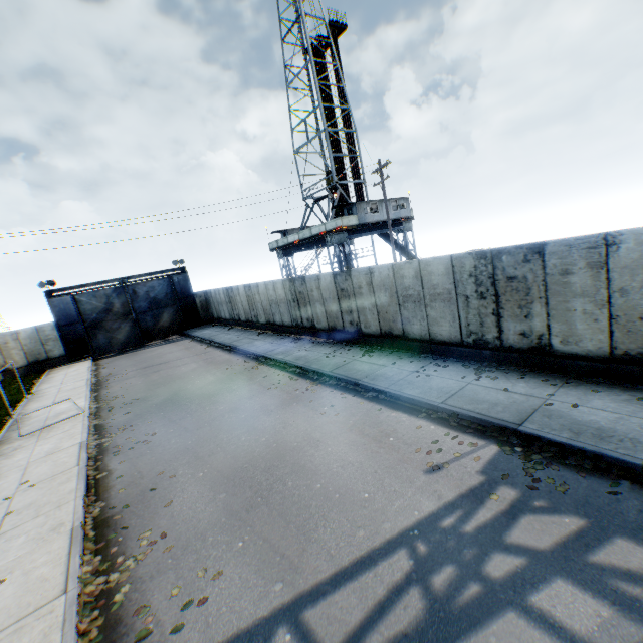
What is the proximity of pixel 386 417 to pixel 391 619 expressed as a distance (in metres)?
4.75

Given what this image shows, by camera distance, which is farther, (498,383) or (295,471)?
(498,383)

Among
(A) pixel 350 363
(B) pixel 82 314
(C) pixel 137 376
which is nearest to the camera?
(A) pixel 350 363

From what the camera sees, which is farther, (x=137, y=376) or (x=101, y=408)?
(x=137, y=376)

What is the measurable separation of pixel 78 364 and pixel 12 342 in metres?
5.08

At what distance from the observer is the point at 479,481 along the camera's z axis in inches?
223

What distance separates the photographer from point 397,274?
38.9 feet

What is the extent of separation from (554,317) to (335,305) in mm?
9028

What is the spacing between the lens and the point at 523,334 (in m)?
8.84

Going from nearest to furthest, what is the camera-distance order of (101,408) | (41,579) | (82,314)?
1. (41,579)
2. (101,408)
3. (82,314)

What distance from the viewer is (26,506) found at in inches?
293

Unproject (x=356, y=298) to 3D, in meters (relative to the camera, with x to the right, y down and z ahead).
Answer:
(1.52, -0.99, 14.08)

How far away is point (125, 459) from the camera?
358 inches

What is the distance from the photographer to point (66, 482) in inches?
320

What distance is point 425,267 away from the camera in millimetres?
10797

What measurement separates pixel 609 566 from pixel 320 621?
361 cm

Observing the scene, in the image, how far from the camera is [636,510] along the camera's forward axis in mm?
4555

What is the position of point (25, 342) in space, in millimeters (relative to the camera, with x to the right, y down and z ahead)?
(-23310, 1623, 25328)

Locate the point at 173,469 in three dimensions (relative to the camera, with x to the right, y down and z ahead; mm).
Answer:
(-3724, 3724, 8078)

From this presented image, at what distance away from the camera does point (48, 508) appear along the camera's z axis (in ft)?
23.6

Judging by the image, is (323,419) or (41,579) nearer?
(41,579)

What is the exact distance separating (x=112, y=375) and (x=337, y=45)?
35.6 meters

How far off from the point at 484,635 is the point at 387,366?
8.09m
